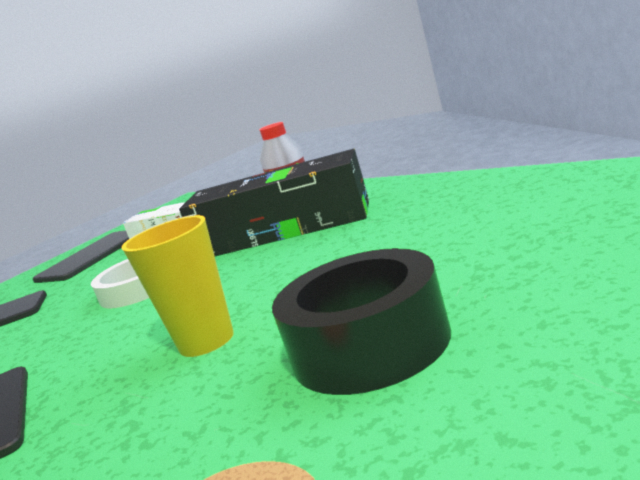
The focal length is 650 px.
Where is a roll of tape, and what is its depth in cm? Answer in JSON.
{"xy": [366, 332], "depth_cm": 38.0}
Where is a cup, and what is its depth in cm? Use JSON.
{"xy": [183, 283], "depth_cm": 48.8}
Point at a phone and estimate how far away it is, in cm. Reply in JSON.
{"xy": [83, 258], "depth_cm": 89.8}
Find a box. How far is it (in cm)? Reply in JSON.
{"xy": [282, 203], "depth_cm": 71.8}
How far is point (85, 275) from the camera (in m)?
0.843
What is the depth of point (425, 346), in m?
0.397
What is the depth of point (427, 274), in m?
0.408
